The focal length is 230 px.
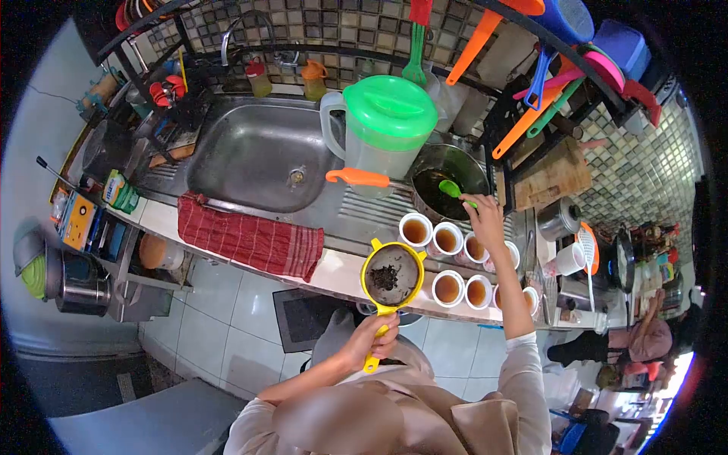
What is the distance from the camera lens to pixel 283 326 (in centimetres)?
124.8

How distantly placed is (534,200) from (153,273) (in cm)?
171.3

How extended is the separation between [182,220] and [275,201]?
0.276 m

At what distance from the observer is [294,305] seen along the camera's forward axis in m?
1.255

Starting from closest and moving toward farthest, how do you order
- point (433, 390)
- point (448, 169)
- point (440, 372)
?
point (433, 390)
point (448, 169)
point (440, 372)

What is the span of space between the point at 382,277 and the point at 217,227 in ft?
1.328

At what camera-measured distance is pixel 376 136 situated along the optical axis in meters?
0.360

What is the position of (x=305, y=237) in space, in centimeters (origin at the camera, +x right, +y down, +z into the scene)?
(-10.7, 0.7, 50.5)

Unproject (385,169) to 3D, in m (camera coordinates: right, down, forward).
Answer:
(0.061, -0.131, 0.460)

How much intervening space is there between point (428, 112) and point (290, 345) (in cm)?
131.3

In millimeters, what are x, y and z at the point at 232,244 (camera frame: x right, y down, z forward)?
(-285, 23, 493)

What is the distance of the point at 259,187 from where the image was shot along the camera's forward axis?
664 mm

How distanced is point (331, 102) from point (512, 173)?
15.87 inches

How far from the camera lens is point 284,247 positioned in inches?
19.63

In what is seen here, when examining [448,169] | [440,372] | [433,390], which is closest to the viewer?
[433,390]

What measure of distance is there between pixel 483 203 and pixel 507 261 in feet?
0.404

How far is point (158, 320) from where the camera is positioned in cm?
115.9

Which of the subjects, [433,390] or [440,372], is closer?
[433,390]

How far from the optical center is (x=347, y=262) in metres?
0.488

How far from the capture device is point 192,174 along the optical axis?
0.584 meters

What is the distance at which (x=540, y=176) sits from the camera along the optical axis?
0.359m
